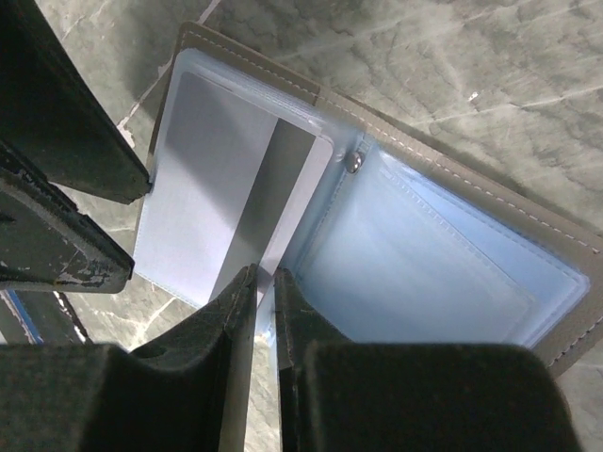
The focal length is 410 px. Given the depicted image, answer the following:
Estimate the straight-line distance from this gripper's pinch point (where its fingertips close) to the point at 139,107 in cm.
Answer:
9.3

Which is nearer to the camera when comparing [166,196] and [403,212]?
[403,212]

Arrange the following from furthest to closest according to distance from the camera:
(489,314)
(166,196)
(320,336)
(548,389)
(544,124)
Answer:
(166,196)
(489,314)
(544,124)
(320,336)
(548,389)

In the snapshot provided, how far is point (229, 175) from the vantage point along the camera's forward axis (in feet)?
0.466

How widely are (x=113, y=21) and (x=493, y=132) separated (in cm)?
15.4

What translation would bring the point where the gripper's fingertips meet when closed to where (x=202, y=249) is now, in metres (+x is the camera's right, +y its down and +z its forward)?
(-0.026, -0.009, 0.010)

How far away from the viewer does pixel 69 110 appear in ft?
0.407

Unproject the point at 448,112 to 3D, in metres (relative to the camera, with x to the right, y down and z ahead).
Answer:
(0.040, -0.031, 0.115)

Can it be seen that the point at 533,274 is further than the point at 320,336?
Yes

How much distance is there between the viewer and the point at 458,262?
0.127 metres

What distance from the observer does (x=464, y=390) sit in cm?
3.2

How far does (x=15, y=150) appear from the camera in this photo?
87mm

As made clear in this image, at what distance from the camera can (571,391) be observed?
0.121 metres

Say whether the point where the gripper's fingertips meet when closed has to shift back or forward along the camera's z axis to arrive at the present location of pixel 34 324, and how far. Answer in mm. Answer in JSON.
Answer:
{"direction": "forward", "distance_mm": 149}

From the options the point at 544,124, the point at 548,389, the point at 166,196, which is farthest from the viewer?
the point at 166,196

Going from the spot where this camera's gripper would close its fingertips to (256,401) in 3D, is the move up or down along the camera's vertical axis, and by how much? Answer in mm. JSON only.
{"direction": "down", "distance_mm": 66}

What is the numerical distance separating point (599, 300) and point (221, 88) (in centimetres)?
12.5

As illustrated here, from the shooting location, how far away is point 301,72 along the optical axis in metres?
0.133

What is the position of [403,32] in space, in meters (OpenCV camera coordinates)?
(0.028, -0.054, 0.114)

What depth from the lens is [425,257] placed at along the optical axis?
13.2 centimetres

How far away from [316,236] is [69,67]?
0.315ft

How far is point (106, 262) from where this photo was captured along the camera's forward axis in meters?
0.108

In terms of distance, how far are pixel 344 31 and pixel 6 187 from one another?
0.325 ft

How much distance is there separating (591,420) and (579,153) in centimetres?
7.7

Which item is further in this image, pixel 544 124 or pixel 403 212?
pixel 403 212

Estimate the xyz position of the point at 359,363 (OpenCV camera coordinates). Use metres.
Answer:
(0.005, 0.011, 0.033)

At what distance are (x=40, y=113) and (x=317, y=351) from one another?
13.0cm
